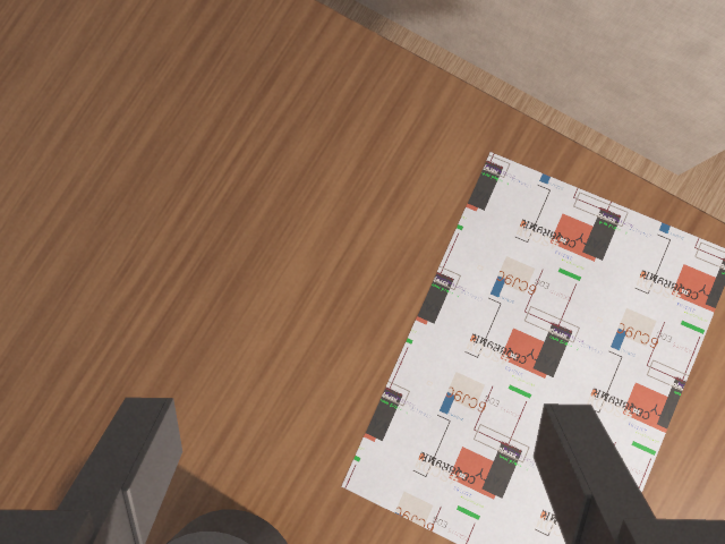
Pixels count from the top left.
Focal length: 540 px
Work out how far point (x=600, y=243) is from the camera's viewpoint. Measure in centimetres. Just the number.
43.7
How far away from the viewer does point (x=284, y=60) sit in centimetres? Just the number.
47.1
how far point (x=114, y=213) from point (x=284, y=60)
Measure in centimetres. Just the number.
19.7
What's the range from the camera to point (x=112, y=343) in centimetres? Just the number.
45.4
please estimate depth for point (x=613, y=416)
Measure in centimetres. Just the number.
42.2
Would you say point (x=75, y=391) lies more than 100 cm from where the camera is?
No
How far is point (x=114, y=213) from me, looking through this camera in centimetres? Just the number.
46.6
